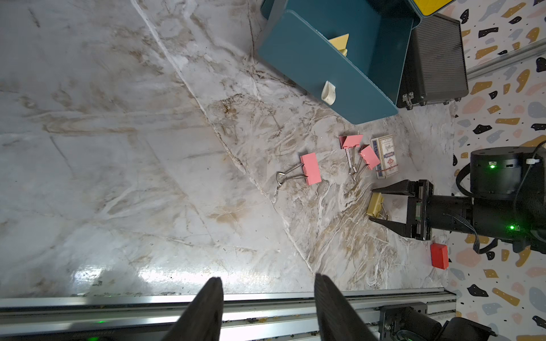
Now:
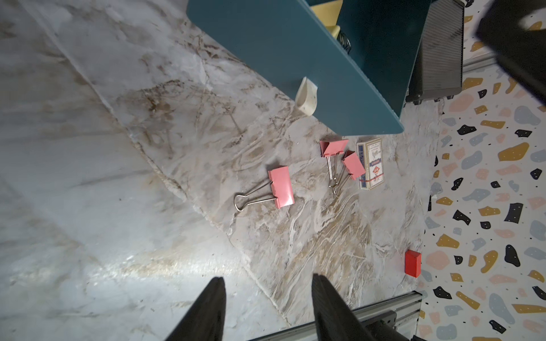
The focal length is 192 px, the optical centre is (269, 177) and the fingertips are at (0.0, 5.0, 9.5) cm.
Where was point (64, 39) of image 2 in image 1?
[184, 73]
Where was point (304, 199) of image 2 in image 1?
[329, 181]
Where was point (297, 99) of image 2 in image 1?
[323, 95]
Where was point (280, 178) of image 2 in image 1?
[309, 162]
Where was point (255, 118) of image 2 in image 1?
[289, 118]
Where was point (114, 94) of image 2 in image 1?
[206, 103]
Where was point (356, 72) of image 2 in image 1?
[360, 75]
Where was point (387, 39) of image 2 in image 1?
[384, 55]
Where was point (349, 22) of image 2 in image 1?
[356, 48]
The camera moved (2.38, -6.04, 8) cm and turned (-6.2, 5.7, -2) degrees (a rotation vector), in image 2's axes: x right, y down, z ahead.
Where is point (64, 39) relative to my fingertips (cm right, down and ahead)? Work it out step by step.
Match in image 1: (184, 73)
Lens distortion: small
Without the rotation = (184, 73) rotated by (6.2, -5.7, 2) degrees = (157, 34)
Parallax in x = 157 - 64 = 93 px
Pixels from centre = 157 - 269 = -112 px
Depth = (focal length * move right - pixels from centre * move ahead) / parallax = (192 * 2.38 - (-112) * 8) / 93 = (456.96 - (-896)) / 93 = 1352.96 / 93 = 14.5 cm
Right of the camera ~ -15.5 cm
Down from the camera ~ -9.9 cm
Offset = (right, down, depth) - fingertips = (-15.5, -9.9, 14.5) - (0.0, 5.0, 9.5) = (-15.5, -14.9, 5.0) cm
Would the fingertips close on that exact spot? no
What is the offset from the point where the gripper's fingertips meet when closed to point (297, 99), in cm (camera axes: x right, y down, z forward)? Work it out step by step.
Match in image 1: (323, 95)
Lens distortion: small, but non-square pixels can throw off triangulation
Depth ~ 14.7 cm
Right of the camera ~ 2.1 cm
Down from the camera ~ -5.6 cm
Offset = (right, down, depth) - fingertips = (2.1, -5.6, 14.7) - (0.0, 5.0, 9.5) = (2.1, -10.6, 5.2) cm
Would the fingertips close on that exact spot? no
